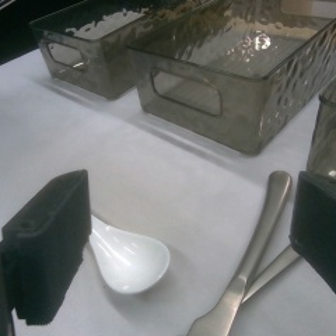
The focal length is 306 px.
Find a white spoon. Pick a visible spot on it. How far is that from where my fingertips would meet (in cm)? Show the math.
Where the fingertips would meet: pixel (187, 185), depth ~ 11.2 cm
White spoon: pixel (129, 259), depth ~ 21.4 cm
Forward = object depth - fingertip depth = 21.4 - 11.2 = 10.2 cm
Right of the fingertips ~ -3.3 cm
Down from the fingertips ~ 5.8 cm
Total distance = sqrt(forward**2 + right**2 + down**2) = sqrt(10.2**2 + (-3.3)**2 + 5.8**2) = 12.2 cm
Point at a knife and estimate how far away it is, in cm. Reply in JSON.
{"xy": [248, 273], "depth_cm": 19.0}
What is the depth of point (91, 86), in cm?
39.0
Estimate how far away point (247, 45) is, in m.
0.44
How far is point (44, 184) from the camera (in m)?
0.29
